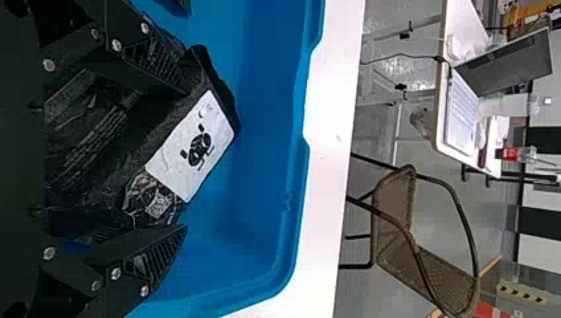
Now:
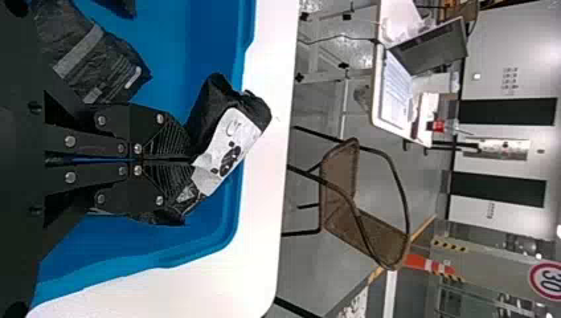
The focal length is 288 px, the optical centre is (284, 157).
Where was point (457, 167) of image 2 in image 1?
[525, 202]
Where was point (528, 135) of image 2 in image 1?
out of view
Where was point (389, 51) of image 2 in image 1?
[455, 69]
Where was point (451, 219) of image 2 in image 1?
[521, 262]
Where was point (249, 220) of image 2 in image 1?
[303, 255]
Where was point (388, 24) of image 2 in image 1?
[453, 41]
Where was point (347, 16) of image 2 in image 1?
[405, 36]
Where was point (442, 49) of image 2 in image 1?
[519, 66]
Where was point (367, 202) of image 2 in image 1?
[420, 235]
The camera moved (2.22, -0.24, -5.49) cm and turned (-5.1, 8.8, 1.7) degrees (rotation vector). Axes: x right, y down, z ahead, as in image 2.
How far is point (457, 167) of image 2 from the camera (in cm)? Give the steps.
Same point in image 1: (525, 202)
Lens distortion: small
Corrected for the turn = (525, 202) rotated by (5.1, -8.8, -1.7) degrees = (457, 167)
Parallax in x = 457 - 457 = 0 px, too small to triangulate
Depth ≈ 737.3 cm
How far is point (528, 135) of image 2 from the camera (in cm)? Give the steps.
Same point in image 1: out of view, so can't triangulate
Depth ≈ 649.5 cm
